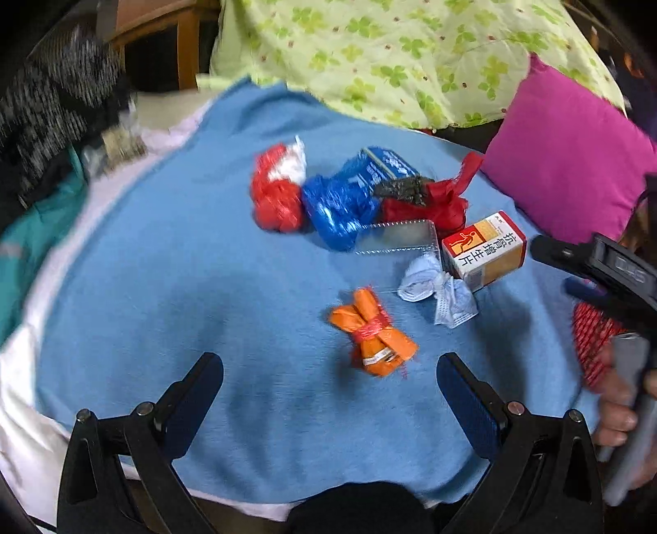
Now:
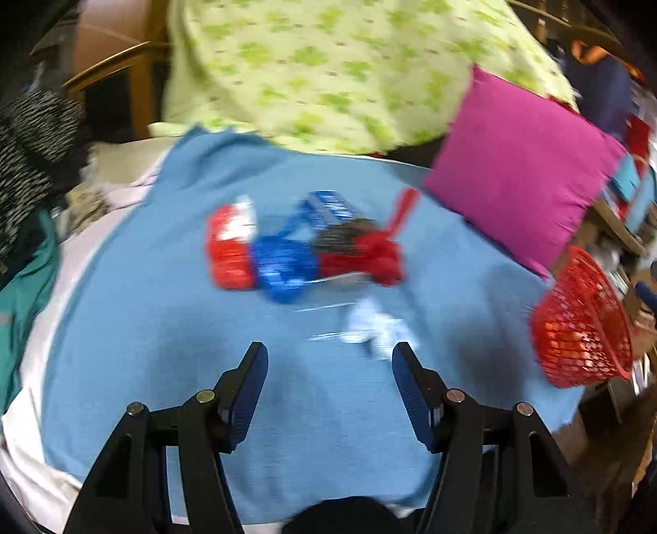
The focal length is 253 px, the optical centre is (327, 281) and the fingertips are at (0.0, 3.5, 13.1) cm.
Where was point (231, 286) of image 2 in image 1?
[280, 224]
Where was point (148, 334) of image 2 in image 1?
[176, 273]
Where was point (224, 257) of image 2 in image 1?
[274, 196]
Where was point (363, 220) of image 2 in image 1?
[423, 178]
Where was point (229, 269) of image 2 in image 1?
[279, 206]
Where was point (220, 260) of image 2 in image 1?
[270, 198]
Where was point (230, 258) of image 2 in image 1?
[281, 197]
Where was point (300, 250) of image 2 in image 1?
[360, 193]
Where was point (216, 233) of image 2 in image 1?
[266, 172]
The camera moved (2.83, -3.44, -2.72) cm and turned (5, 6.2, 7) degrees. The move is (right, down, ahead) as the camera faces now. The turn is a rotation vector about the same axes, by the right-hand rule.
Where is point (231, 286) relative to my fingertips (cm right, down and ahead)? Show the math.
In image 1: (280, 224)
Lens distortion: small
Corrected for the turn = (280, 224) rotated by (-5, -6.2, -7) degrees = (247, 253)
Parallax in y = 253 - 286 = -33 px
Pixels from centre = 253 - 281 = -28 px
Depth = (focal length · move down - pixels from centre · move ahead) / parallax = (253 · (-3.44) - (-28) · (-2.72)) / (-33) = (-870.32 - 76.16) / (-33) = -946.48 / (-33) = 28.7 cm
Right of the camera ≈ -11.6 cm
Down from the camera ≈ 0.5 cm
Offset = (right, down, depth) - fingertips = (-11.6, 0.5, 28.7) - (0.0, 3.5, 13.1) = (-11.6, -3.0, 15.6) cm
Is that point where the fingertips would close? no
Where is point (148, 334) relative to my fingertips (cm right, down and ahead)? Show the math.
In image 1: (176, 273)
Lens distortion: too large to triangulate
Depth by eye ≈ 24.2 cm
Right of the camera ≈ -21.6 cm
Down from the camera ≈ 6.4 cm
Offset = (right, down, depth) - fingertips = (-21.6, 6.4, 24.2) - (0.0, 3.5, 13.1) = (-21.6, 2.9, 11.1) cm
Is that point where the fingertips would close? no
